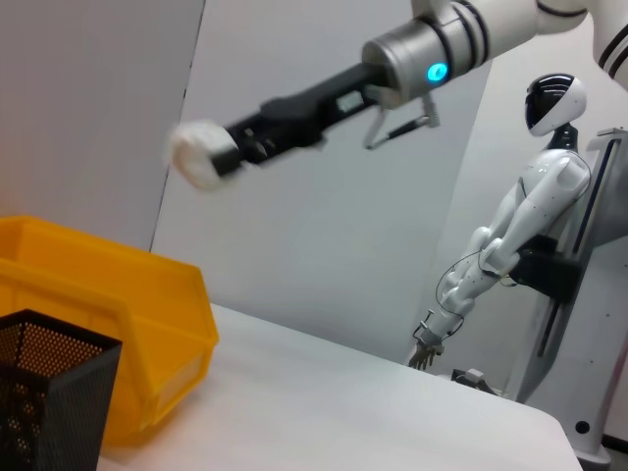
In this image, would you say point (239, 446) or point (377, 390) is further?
point (377, 390)

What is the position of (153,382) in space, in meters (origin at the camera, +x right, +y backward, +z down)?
(-0.111, -0.434, 0.104)

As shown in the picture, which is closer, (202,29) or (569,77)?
(202,29)

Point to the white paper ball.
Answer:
(196, 154)

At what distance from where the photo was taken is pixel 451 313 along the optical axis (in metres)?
1.972

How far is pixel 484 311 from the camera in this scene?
2.509 m

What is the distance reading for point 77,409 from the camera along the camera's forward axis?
34.1 centimetres

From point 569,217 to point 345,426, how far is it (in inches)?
62.78

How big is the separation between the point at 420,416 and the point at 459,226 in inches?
74.08

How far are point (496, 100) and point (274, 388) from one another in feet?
6.653

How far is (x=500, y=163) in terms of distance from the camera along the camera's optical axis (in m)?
2.398

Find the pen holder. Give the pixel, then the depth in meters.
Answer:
[49, 396], 0.310 meters

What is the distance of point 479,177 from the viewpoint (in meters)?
2.415

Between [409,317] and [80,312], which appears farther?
[409,317]

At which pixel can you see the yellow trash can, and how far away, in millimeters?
[118, 314], 420 millimeters

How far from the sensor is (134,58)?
2.293ft

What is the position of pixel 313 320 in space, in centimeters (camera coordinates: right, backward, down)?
(0.9, -86.7, 12.0)

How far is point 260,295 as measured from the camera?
87.1 centimetres

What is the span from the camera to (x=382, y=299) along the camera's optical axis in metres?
0.854

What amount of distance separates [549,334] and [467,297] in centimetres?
29.2
